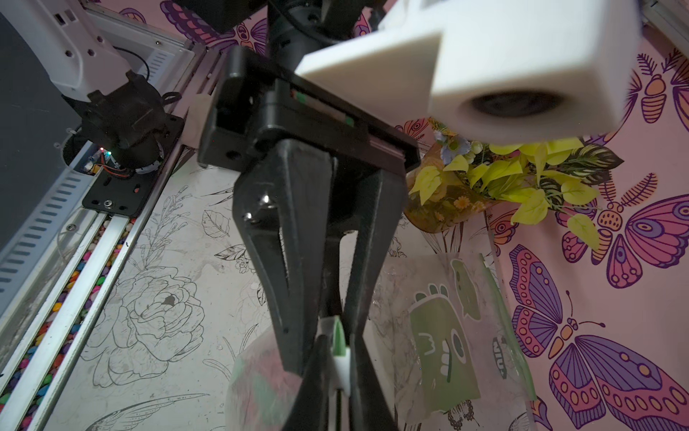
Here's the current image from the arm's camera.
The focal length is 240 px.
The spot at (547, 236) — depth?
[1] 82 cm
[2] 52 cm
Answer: [2] 52 cm
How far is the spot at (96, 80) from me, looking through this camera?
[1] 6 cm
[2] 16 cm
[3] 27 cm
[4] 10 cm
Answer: [3] 27 cm
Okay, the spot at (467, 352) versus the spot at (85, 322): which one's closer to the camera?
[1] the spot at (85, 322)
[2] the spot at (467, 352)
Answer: [1] the spot at (85, 322)
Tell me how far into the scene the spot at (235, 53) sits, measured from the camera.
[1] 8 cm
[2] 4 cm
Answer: [1] 8 cm
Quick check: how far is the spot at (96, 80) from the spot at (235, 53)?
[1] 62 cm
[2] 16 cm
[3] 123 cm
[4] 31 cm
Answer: [4] 31 cm
